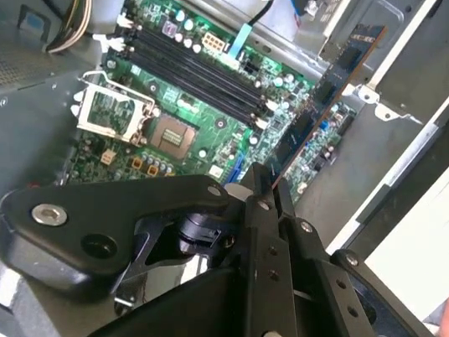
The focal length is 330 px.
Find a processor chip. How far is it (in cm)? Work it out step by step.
Pixel: (173, 137)
Endpoints: (155, 128), (190, 146)
Size in the image = sqrt((190 - 155)**2 + (146 - 128)**2) = 39 px
Physical size ~ 4.0 cm
Depth = focal length * physical size / size in the image = 330 * 4.0 / 39 = 33.8 cm
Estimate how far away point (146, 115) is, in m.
0.337
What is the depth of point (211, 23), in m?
0.304
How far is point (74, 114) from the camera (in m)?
0.329
